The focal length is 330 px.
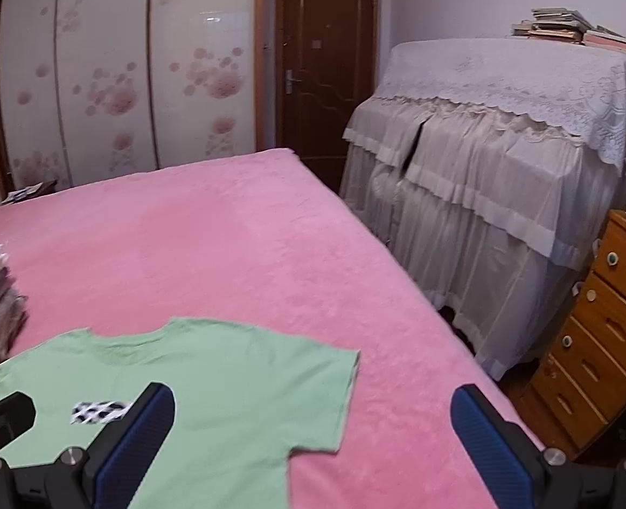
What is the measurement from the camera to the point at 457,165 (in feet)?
3.507

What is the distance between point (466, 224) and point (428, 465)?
3.110 ft

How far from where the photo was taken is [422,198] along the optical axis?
1.257 metres

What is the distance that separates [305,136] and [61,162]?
2.041m

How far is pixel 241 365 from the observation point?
0.430m

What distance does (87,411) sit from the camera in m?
0.340

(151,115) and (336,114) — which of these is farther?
(336,114)

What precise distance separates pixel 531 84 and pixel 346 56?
2.137 meters

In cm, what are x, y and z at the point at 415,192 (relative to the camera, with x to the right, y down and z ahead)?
(41.9, -26.0, 130.5)

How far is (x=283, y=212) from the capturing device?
0.891m

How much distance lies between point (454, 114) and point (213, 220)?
97.6 cm

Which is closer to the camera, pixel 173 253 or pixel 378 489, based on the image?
pixel 378 489

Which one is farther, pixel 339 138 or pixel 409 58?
pixel 339 138

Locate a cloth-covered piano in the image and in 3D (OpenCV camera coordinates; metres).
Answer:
(500, 159), at (0.581, -0.310, 0.887)

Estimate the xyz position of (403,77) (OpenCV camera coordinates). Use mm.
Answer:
(486, -972, 1570)

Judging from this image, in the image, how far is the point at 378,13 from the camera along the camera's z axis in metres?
2.332

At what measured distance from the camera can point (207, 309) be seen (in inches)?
21.31

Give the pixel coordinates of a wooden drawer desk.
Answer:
[624,327]

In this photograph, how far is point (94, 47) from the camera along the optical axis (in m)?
1.506
